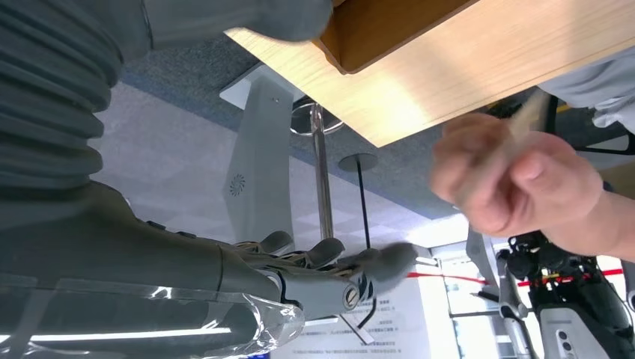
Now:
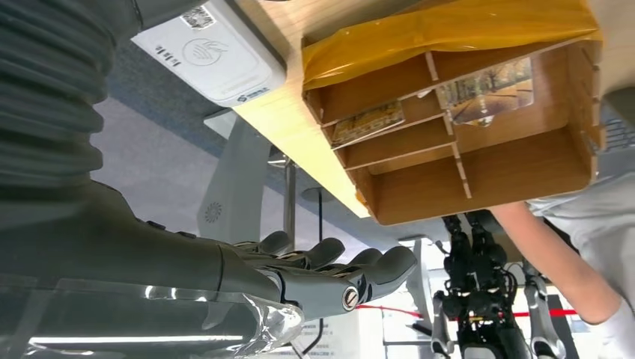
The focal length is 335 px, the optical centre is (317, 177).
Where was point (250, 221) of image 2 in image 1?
[277, 190]
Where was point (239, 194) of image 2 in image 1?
[261, 162]
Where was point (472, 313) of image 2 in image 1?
[545, 269]
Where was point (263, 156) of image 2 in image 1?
[284, 124]
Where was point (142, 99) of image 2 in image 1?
[155, 80]
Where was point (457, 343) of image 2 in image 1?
[532, 308]
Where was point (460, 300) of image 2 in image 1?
[528, 257]
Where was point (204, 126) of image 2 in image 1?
[221, 100]
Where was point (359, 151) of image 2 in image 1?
out of view
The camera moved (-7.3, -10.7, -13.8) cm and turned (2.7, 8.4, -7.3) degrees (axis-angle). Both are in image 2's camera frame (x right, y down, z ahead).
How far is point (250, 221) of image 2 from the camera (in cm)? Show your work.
Same point in image 1: (277, 190)
Lens distortion: small
With the camera's turn undone = (277, 190) rotated by (-2.7, -8.4, 7.3) degrees = (223, 198)
Parallax in x = 223 - 250 = -27 px
Pixels from centre = 223 - 317 = -94 px
Depth = (focal length · move right - pixels from centre · move ahead) / parallax = (335 · (-7.3) - (-94) · (-13.8)) / (-27) = (-2445.5 - 1297.2) / (-27) = -3742.7 / (-27) = 138.6 cm
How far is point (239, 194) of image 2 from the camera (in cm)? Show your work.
Same point in image 1: (261, 162)
Lens distortion: small
With the camera's turn undone = (261, 162) rotated by (-2.7, -8.4, 7.3) degrees = (211, 167)
Parallax in x = 211 - 239 = -28 px
Pixels from centre = 211 - 317 = -106 px
Depth = (focal length · move right - pixels from centre · move ahead) / parallax = (335 · (-7.3) - (-106) · (-13.8)) / (-28) = (-2445.5 - 1462.8) / (-28) = -3908.3 / (-28) = 139.6 cm
